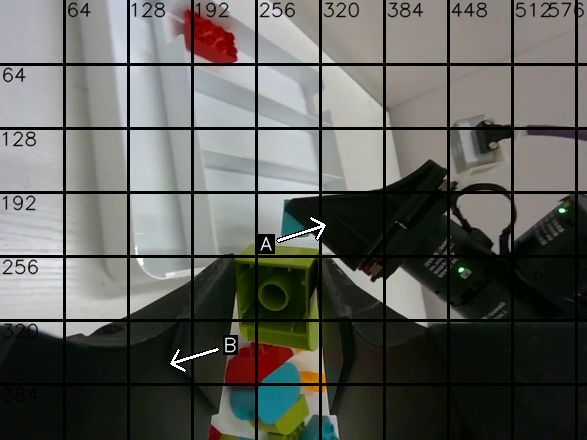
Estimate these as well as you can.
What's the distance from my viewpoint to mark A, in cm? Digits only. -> 29.0
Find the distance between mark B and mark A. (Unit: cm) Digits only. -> 22.9
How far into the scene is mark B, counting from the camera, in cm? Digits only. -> 6.7
